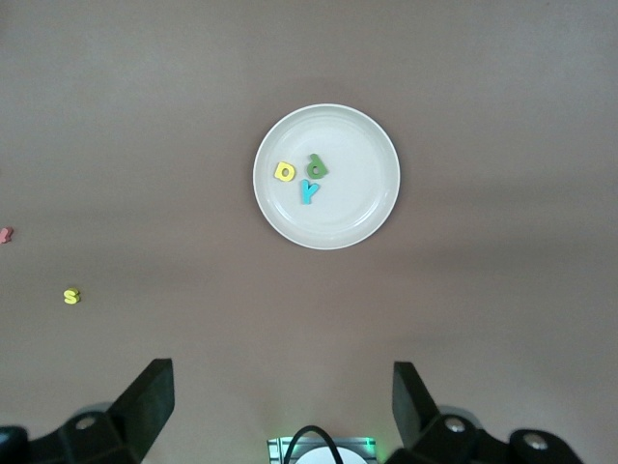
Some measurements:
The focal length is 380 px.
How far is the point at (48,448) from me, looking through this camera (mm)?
roughly 101 mm

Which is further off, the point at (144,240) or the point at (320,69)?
the point at (144,240)

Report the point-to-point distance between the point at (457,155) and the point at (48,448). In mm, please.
roughly 519 mm

